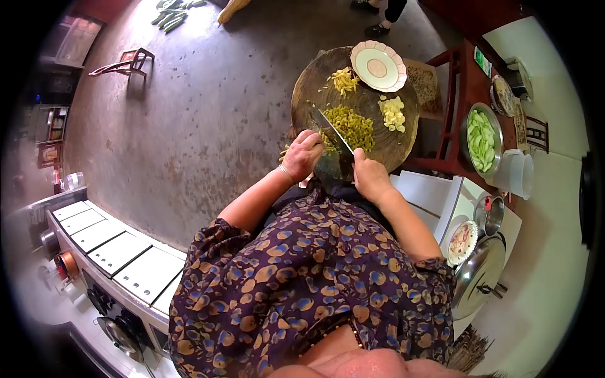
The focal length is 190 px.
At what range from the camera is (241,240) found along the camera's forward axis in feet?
1.060

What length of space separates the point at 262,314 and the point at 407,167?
130.4 cm

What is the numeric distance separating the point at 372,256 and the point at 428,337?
132 mm

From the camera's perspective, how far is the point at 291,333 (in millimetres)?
133

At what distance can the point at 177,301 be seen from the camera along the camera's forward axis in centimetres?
18.4

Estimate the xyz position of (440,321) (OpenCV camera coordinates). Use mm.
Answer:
(198, 170, 176)

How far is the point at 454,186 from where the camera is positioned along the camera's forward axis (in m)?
0.563

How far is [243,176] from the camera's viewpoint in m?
1.319

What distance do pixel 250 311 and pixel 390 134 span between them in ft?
1.760

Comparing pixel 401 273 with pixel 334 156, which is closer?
pixel 401 273

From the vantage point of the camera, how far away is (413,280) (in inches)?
7.94

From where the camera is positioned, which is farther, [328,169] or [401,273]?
[328,169]

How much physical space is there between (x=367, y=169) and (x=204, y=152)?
1243 millimetres

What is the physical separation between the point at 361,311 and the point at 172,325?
223mm

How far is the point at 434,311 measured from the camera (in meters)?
0.203

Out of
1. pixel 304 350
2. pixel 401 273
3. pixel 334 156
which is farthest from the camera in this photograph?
pixel 334 156

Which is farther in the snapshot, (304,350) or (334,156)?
(334,156)

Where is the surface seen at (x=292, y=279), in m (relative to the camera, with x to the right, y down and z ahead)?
(-0.008, 0.087, 0.201)

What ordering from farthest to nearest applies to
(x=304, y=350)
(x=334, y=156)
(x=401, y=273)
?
(x=334, y=156)
(x=401, y=273)
(x=304, y=350)

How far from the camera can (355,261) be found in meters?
0.230

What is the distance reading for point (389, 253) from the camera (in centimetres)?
22.0

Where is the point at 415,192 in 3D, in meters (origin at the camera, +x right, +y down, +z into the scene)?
(0.604, -0.041, 0.883)

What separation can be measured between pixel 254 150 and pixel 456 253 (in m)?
1.279
